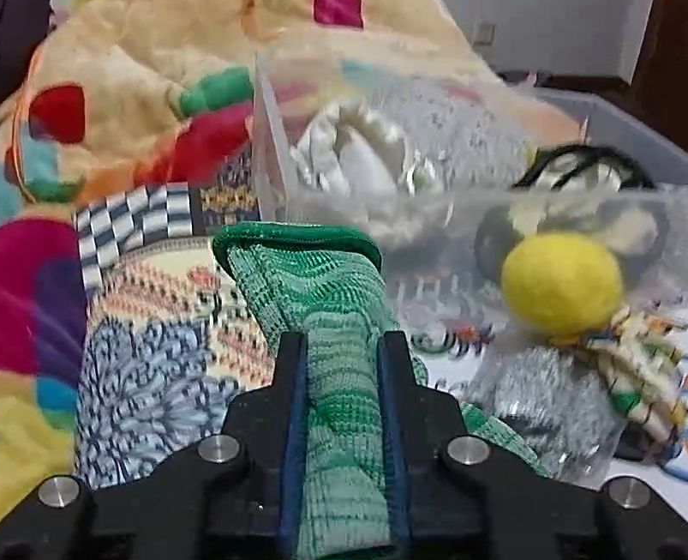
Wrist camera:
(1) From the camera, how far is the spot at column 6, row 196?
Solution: 49.9 centimeters
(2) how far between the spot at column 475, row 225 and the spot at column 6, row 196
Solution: 52.9 centimeters
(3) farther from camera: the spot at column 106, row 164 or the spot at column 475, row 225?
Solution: the spot at column 106, row 164
